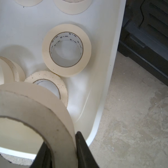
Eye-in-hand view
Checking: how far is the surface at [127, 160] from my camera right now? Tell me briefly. Depth: 275 millimeters.
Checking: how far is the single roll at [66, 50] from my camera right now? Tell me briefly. Depth: 254 millimeters.
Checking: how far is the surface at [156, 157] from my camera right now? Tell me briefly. Depth: 289 millimeters.
